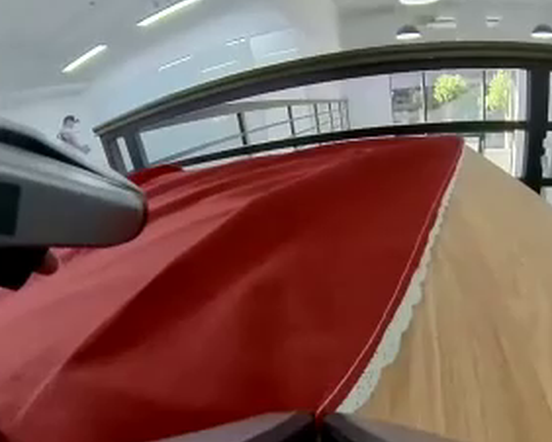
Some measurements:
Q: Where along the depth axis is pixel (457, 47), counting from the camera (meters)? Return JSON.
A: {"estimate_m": 0.659}
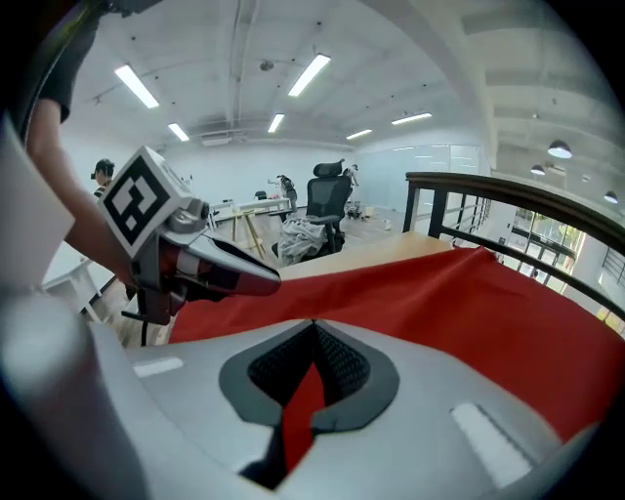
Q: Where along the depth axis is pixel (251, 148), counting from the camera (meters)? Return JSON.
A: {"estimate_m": 4.574}
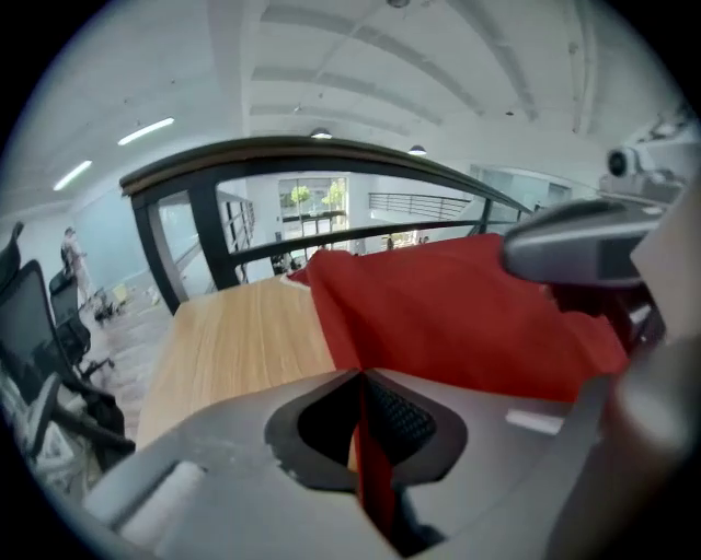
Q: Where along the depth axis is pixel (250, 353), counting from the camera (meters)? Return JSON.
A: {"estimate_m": 0.157}
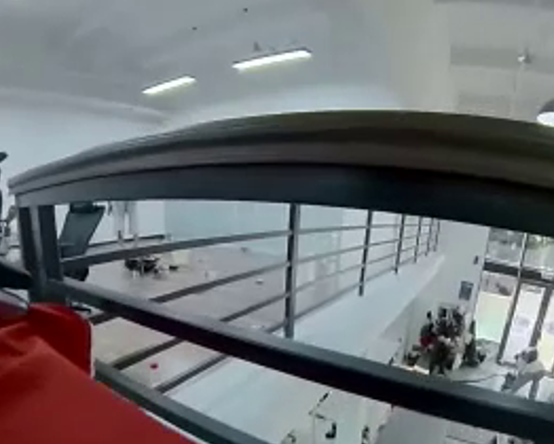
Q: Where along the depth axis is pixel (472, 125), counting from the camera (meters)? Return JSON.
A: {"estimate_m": 0.197}
